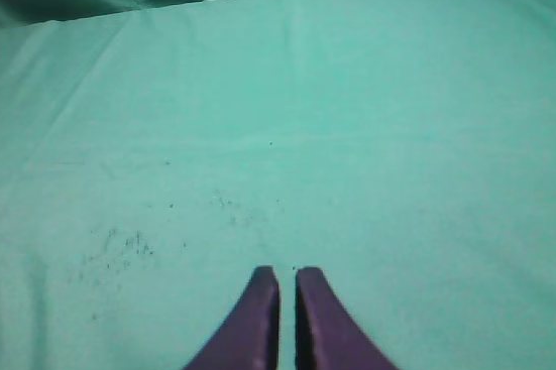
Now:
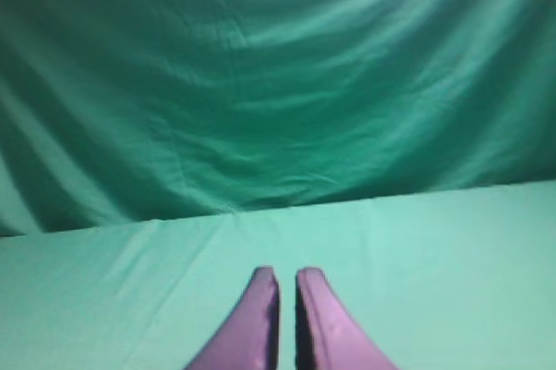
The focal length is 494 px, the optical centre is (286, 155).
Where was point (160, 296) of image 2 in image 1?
[63, 97]
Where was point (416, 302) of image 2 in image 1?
[335, 84]
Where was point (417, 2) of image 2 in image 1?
out of view
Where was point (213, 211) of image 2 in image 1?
[118, 8]
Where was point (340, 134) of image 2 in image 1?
out of view
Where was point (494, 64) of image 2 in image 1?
out of view
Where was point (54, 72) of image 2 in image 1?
out of view
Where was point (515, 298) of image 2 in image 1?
[434, 72]
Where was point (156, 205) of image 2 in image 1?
[51, 3]
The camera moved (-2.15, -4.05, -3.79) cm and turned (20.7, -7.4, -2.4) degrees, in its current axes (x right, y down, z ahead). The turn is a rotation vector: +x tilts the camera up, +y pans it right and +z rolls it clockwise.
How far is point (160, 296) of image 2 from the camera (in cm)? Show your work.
In image 1: (63, 97)
Lens distortion: small
Corrected for the turn = (63, 97) rotated by (-20.7, 7.4, 2.4) degrees = (132, 269)
Disparity in x = 132 - 160 = -28 px
Pixels from centre = 132 - 286 = -154 px
Depth = (focal length * move right - pixels from centre * move ahead) / disparity = (494 * (-2.15) - (-154) * (-3.79)) / (-28) = (-1062.1 - 583.66) / (-28) = -1645.76 / (-28) = 58.8 cm
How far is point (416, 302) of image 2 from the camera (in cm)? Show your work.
In image 1: (335, 84)
Lens distortion: small
Corrected for the turn = (335, 84) rotated by (-20.7, 7.4, 2.4) degrees = (402, 269)
Disparity in y = 269 - 302 = -33 px
Pixels from centre = 269 - 155 = 114 px
Depth = (focal length * move down - pixels from centre * move ahead) / disparity = (494 * (-4.05) - 114 * (-3.79)) / (-33) = (-2000.7 - (-432.06)) / (-33) = -1568.64 / (-33) = 47.5 cm
